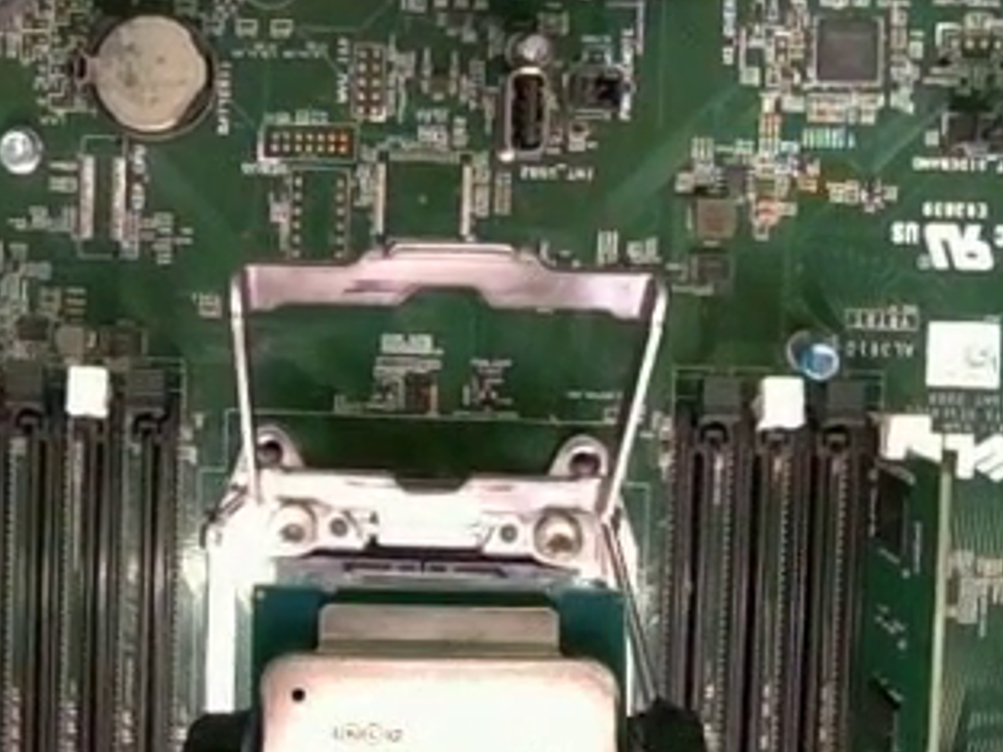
Going straight from the coin battery @ (149, 72) to the green motherboard @ (831, 171) covers 5 inches.
